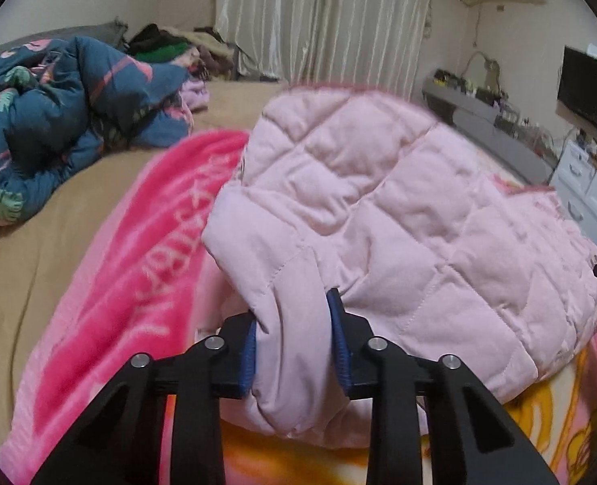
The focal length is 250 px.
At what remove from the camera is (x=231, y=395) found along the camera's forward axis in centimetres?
6.4

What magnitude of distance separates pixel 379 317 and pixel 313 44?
8.303ft

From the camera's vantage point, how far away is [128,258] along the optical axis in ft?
0.755

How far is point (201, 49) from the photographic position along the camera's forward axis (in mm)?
1369

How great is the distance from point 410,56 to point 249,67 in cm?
166.2

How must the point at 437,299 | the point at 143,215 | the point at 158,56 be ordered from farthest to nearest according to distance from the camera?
the point at 158,56 → the point at 143,215 → the point at 437,299

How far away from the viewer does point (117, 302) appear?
0.179 metres

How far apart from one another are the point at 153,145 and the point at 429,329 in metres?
0.586

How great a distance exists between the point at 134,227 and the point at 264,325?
269mm

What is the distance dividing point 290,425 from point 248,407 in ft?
0.063

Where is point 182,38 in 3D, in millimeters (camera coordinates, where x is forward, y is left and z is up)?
(1244, 875, 1538)

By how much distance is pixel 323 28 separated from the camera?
1.675 m

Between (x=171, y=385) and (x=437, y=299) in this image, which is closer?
(x=171, y=385)

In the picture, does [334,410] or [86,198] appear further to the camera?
[86,198]

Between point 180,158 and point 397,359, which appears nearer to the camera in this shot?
point 397,359

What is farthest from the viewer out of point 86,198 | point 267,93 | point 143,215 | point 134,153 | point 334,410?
point 267,93

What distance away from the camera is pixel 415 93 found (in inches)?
85.53

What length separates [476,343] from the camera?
10.8 cm

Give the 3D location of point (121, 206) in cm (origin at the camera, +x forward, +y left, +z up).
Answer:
(29.1, 25.5, 5.1)

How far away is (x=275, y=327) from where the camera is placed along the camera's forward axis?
0.314 feet

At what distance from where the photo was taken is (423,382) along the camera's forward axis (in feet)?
0.206

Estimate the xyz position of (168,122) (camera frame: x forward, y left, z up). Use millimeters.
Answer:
(491, 315, 291)
